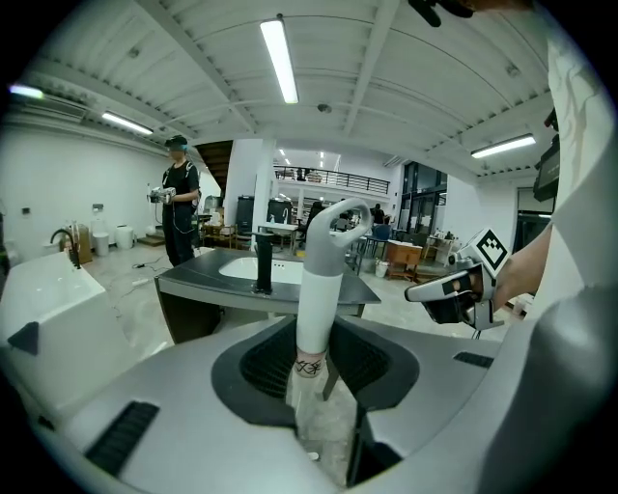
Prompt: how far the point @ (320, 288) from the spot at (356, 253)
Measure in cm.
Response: 320.9

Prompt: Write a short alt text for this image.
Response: Wide-angle view of a white workshop with a looped grey handle in the foreground and a person standing in the background.

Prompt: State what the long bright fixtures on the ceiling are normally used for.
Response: Lighting the room

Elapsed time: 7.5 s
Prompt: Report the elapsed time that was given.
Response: The elapsed time is 7.5 s.

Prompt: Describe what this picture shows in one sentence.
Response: A fisheye view of a bright white indoor workspace shows a grey and white looped handle in the centre, a dark-topped table with a basin behind it, a person in dark clothes standing on the left, and a hand-held device with a black-and-white marker on the right.

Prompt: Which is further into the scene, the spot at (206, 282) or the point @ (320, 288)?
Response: spot at (206, 282)

